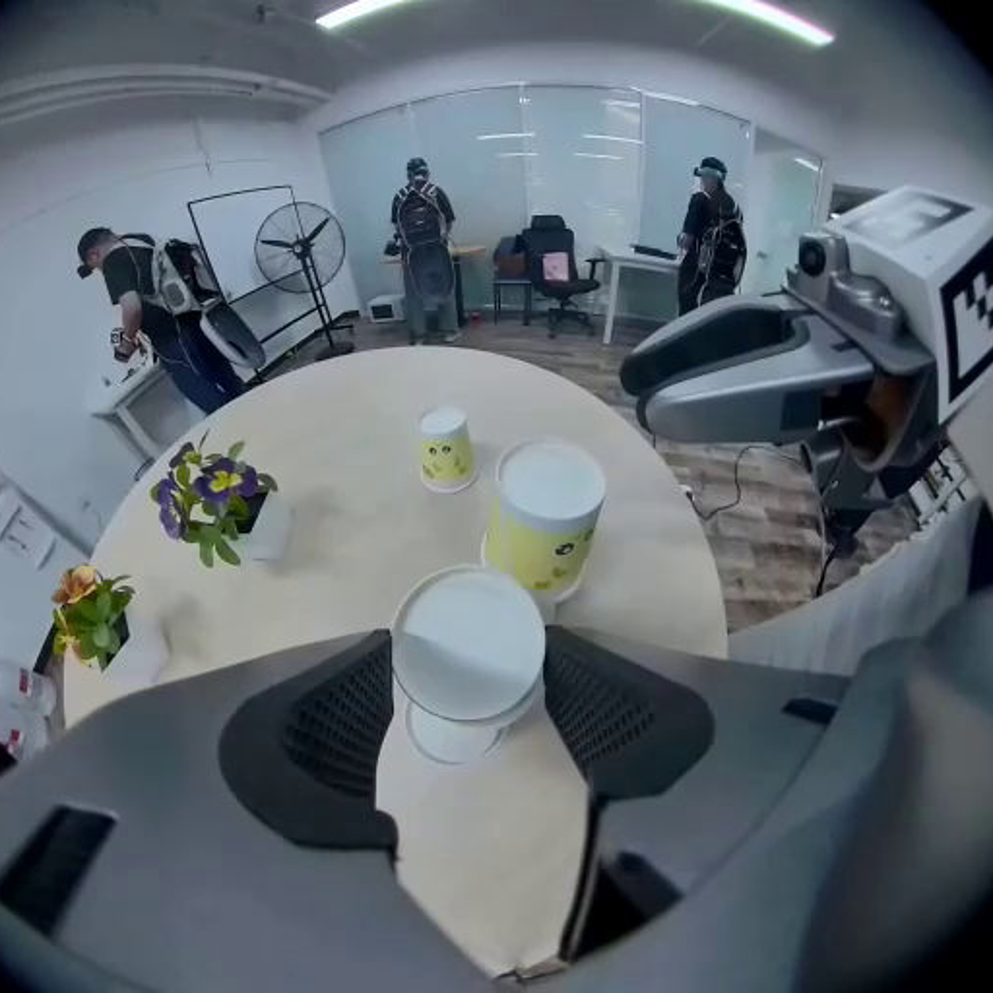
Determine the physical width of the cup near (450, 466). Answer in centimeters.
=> 5.4 centimetres.
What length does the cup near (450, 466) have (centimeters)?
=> 9.6 centimetres.
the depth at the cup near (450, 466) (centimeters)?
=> 31.8 centimetres.
